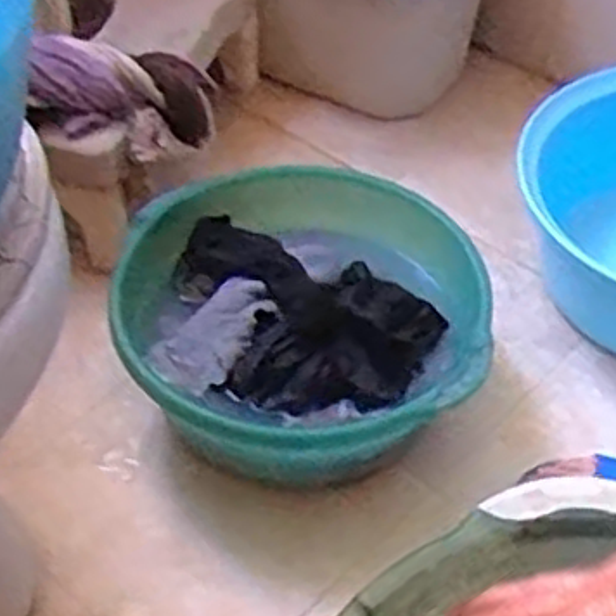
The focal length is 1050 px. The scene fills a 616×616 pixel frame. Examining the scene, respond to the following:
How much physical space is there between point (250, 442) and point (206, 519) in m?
0.094

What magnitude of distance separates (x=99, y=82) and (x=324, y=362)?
35.8 centimetres

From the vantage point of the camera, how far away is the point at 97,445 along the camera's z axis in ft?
3.281

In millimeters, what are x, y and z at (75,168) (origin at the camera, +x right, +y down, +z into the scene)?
(-226, -134, 1022)

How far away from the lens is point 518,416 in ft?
3.301

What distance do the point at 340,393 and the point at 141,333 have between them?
0.194 metres

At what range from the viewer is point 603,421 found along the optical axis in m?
1.004

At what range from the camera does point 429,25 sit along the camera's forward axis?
133.1cm

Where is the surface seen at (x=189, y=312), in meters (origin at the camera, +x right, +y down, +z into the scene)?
(-0.111, 0.004, 0.985)

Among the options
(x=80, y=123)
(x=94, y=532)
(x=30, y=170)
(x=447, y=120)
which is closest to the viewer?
(x=30, y=170)

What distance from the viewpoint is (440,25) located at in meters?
1.334

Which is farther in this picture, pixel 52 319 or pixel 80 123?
pixel 80 123

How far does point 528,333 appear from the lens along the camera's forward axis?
1.106 meters

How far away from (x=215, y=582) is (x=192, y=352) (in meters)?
0.207

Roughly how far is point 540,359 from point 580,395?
0.203 ft

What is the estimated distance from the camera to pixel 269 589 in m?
0.875

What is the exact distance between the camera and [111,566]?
0.887 m

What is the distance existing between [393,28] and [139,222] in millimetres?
497

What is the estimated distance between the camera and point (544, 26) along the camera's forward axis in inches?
54.29

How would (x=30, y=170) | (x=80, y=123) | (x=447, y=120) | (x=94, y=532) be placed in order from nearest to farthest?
(x=30, y=170) < (x=94, y=532) < (x=80, y=123) < (x=447, y=120)

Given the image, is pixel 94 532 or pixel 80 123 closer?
pixel 94 532

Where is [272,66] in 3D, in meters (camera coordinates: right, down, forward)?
(-0.044, -0.290, 1.303)

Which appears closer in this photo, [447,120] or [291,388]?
[291,388]
